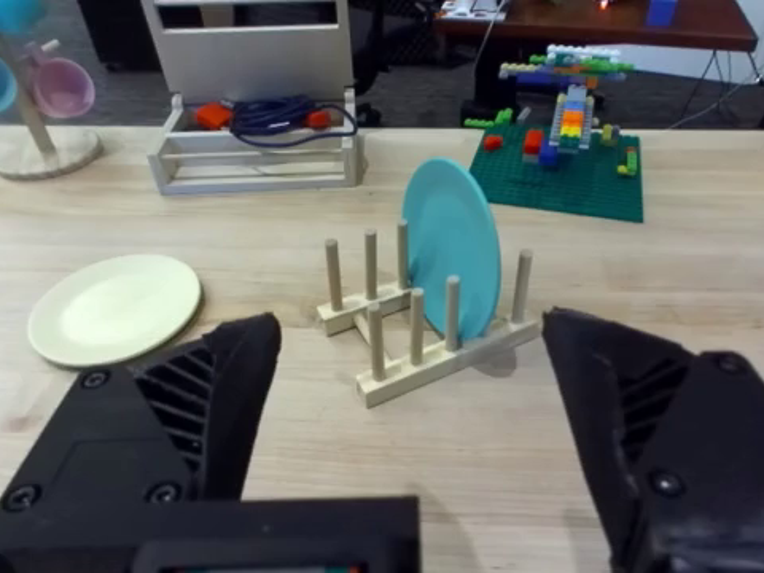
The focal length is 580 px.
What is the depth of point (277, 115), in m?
0.542
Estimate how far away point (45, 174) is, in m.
0.565
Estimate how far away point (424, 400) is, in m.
0.355
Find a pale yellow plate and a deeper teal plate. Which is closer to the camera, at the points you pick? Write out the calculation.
Pale yellow plate: at (116, 309), depth ≈ 41.5 cm
Deeper teal plate: at (452, 228), depth ≈ 35.0 cm
Depths: 35.0 < 41.5
Closer to the camera: deeper teal plate
